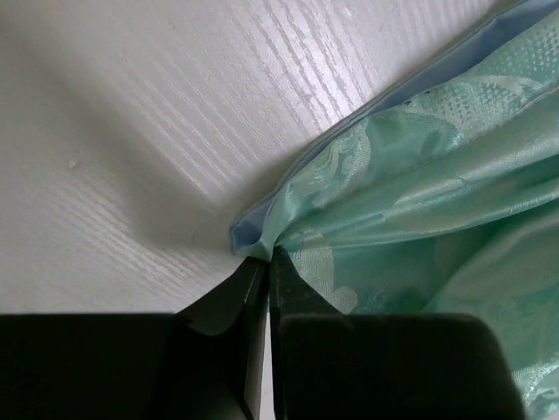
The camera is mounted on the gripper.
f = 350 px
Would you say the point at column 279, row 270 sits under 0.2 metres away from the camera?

yep

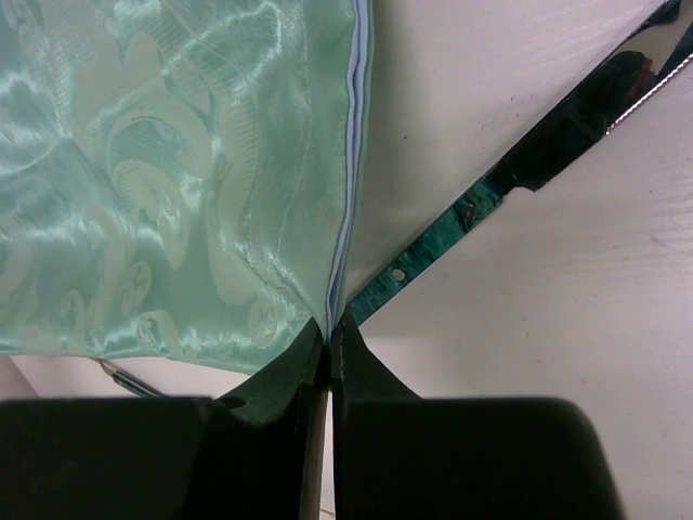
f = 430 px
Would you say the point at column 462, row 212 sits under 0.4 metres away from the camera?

yep

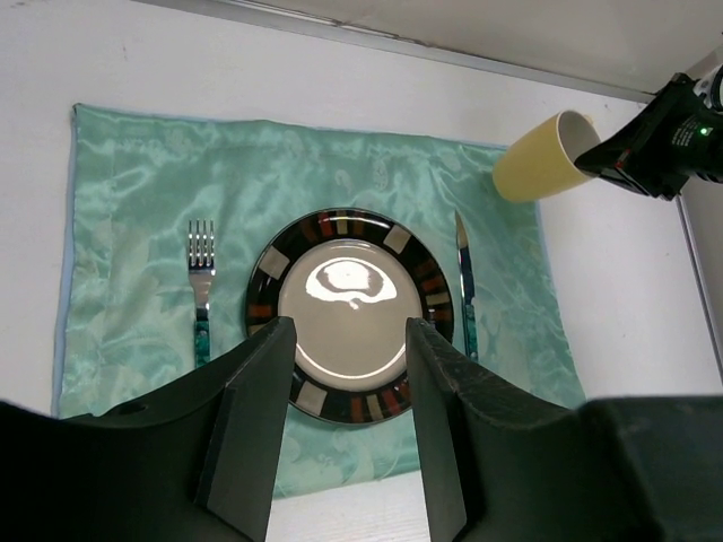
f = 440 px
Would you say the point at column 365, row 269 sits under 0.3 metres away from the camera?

nope

